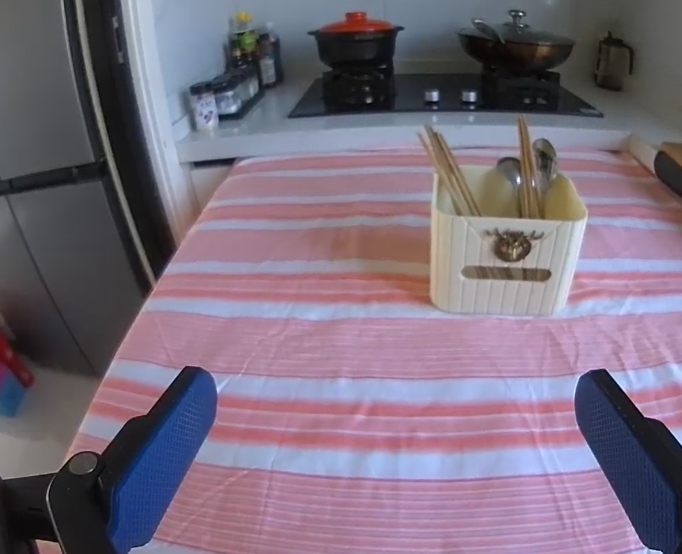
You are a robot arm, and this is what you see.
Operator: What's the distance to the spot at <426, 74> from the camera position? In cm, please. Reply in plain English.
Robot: The z-distance from the camera to the spot at <426, 74> is 117.9cm.
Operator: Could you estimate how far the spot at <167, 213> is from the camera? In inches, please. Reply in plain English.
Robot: The spot at <167, 213> appears at a camera distance of 35.9in.
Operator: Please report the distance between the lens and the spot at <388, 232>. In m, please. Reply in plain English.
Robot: The range from the camera to the spot at <388, 232> is 0.605m.
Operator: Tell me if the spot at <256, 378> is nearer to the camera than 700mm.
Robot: yep
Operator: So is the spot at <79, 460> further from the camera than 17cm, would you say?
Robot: nope
